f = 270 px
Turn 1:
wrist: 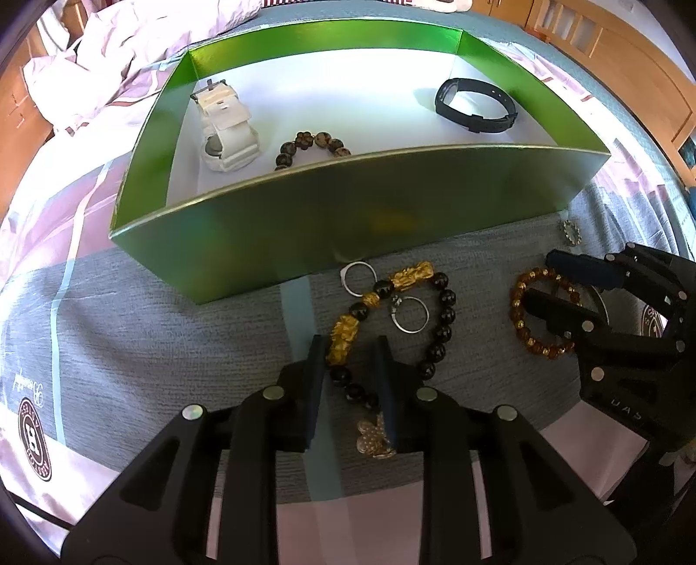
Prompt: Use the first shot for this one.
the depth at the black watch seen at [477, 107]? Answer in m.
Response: Roughly 0.210 m.

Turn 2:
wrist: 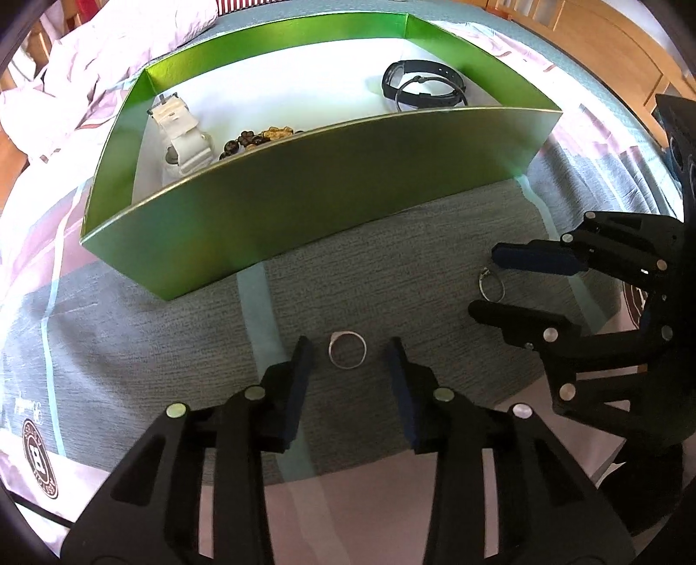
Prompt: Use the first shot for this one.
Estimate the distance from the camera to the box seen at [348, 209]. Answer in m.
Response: Roughly 0.094 m.

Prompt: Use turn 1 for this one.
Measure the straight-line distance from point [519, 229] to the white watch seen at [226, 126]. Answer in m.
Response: Roughly 0.188 m.

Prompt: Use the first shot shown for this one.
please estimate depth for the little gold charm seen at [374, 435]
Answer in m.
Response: Roughly 0.101 m.

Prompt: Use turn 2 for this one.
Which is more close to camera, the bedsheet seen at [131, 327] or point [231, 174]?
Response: Point [231, 174].

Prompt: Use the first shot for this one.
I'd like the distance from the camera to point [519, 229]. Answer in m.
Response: Roughly 0.153 m.

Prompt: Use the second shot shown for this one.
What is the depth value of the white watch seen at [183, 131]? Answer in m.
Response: Roughly 0.110 m.

